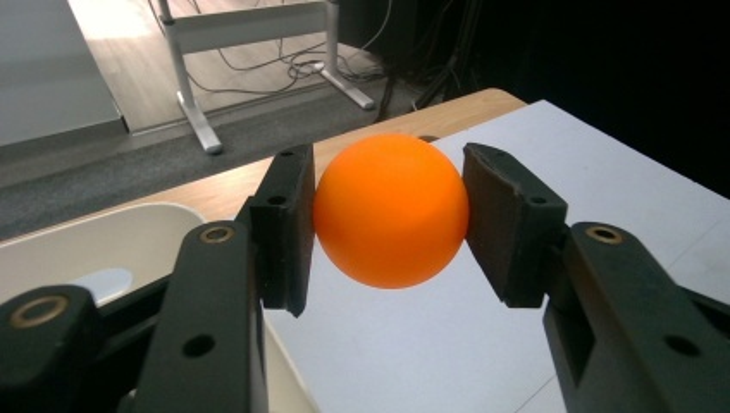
[INFO] pixel (591, 171) depth estimate: 1.7 feet
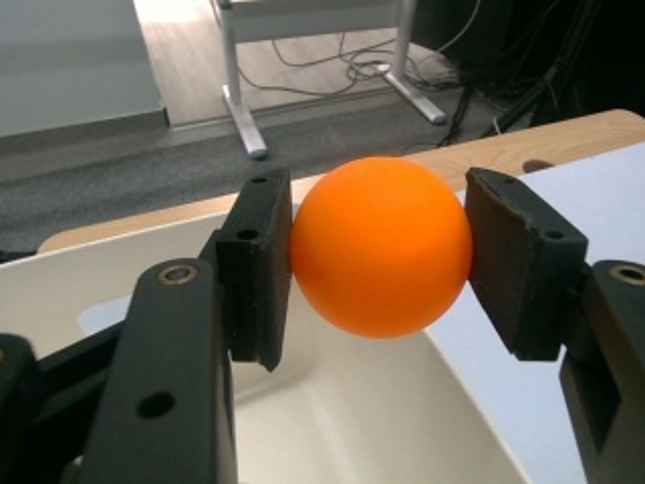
[INFO] pixel (498, 85) depth estimate: 6.2 feet
